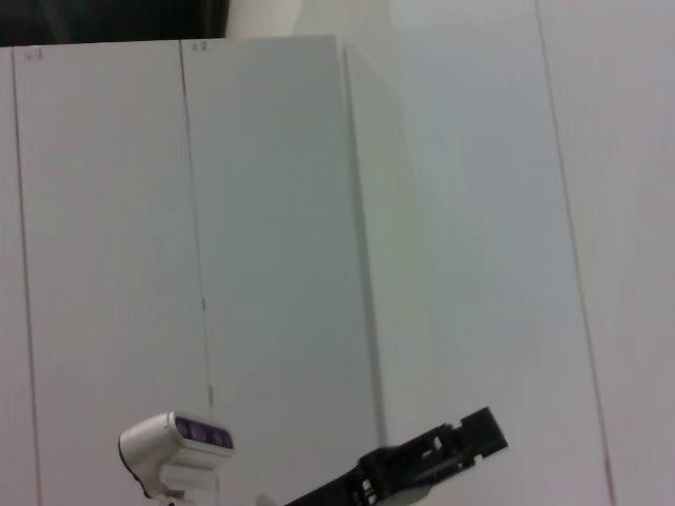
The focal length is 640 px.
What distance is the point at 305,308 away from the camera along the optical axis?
147.2 centimetres

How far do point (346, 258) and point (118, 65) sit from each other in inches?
26.64

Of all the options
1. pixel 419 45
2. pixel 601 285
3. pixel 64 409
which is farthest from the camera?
pixel 64 409

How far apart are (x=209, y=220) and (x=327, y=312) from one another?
1.125 ft

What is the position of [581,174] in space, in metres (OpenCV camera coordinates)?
(0.248, -0.085, 0.672)

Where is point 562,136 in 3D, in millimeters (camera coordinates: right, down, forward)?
(236, -129, 697)

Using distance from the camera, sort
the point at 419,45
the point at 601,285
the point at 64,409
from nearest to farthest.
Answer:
1. the point at 601,285
2. the point at 419,45
3. the point at 64,409

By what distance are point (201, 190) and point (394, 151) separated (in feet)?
1.571

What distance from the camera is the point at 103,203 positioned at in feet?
4.685

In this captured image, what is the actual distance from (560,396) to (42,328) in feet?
3.636

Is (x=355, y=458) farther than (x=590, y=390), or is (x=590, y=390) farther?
(x=355, y=458)

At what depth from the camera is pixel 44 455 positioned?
1377 millimetres

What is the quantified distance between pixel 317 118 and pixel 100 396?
2.603 feet

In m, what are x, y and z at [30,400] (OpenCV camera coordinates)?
(-0.673, 0.310, 1.380)

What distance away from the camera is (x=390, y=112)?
1.250 m

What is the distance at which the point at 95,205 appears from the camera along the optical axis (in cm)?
142.5

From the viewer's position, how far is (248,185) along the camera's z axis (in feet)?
4.845

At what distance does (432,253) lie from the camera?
103.9 centimetres

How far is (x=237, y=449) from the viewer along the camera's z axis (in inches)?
56.01

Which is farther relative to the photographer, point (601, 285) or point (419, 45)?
point (419, 45)

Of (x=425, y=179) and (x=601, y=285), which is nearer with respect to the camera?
(x=601, y=285)

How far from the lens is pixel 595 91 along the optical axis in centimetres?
64.0

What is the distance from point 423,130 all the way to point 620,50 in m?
0.437
